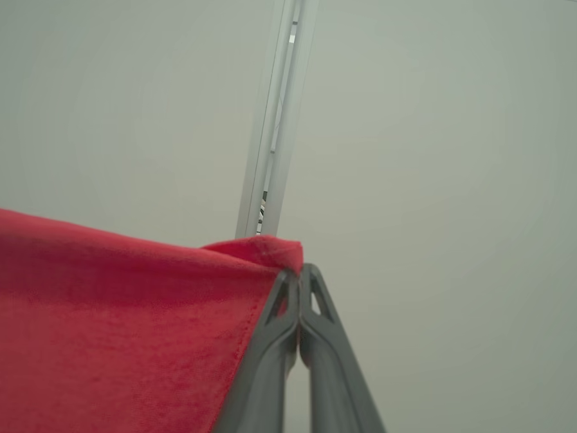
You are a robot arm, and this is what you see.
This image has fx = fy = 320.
the point at (273, 58) camera range ... 59 cm
the point at (199, 29) z-depth ... 62 cm
depth at the point at (231, 122) ... 60 cm
the point at (266, 199) depth ... 59 cm
range to the point at (217, 170) ... 60 cm
depth of the point at (188, 9) ... 63 cm
